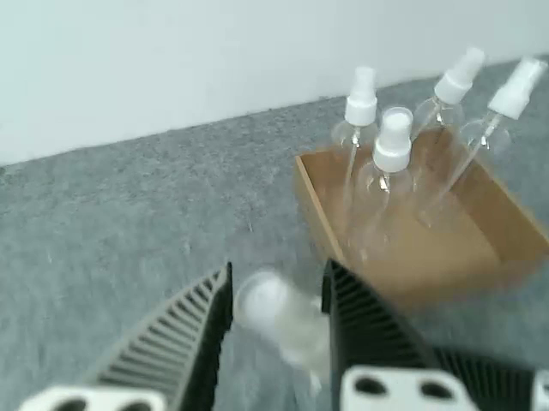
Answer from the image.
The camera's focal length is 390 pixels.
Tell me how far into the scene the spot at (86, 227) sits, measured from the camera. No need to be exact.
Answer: 35 cm
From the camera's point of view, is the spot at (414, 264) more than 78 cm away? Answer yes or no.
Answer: no
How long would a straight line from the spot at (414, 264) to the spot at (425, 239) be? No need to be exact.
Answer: 3 cm
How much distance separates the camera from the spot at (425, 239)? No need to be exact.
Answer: 33 cm
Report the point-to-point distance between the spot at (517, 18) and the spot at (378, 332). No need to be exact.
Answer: 51 cm
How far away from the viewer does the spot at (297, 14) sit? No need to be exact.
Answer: 39 cm
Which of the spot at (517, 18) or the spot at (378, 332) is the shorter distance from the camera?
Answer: the spot at (378, 332)
